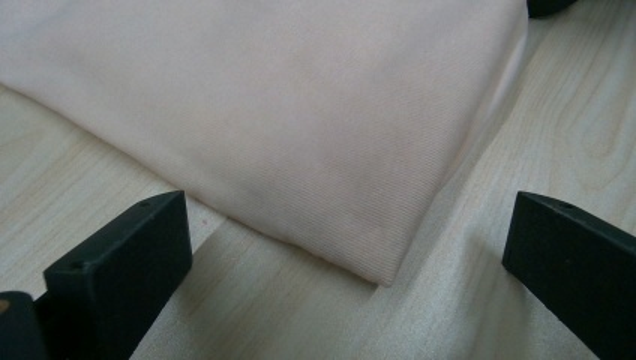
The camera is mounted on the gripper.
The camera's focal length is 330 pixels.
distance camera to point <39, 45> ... 13.8 cm
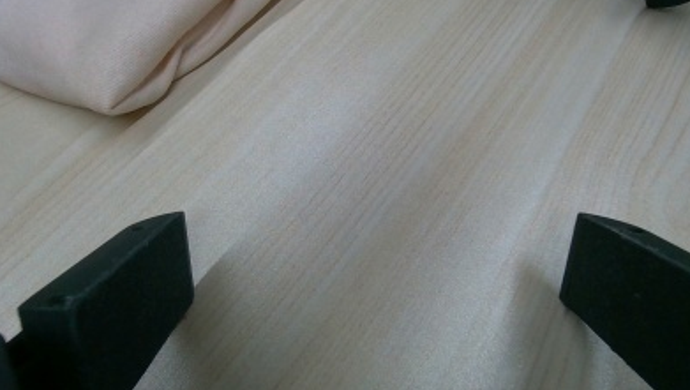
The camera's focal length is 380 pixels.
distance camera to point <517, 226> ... 10.6 cm
